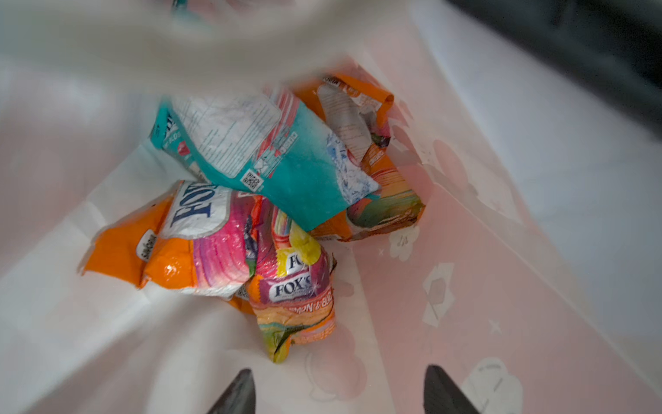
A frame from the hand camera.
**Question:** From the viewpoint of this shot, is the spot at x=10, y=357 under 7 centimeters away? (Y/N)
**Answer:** N

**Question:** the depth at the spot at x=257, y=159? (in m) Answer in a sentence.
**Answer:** Seen from the camera, the spot at x=257, y=159 lies at a depth of 0.19 meters.

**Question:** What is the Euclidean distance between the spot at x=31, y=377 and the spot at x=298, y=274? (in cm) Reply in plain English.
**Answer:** Straight-line distance, the spot at x=31, y=377 to the spot at x=298, y=274: 13 centimeters.

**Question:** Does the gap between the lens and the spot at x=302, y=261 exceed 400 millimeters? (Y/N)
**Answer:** N

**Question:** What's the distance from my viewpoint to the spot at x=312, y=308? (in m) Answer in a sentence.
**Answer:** The camera sees the spot at x=312, y=308 at a depth of 0.18 meters.

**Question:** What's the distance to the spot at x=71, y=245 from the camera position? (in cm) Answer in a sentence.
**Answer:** The range from the camera to the spot at x=71, y=245 is 17 centimeters.

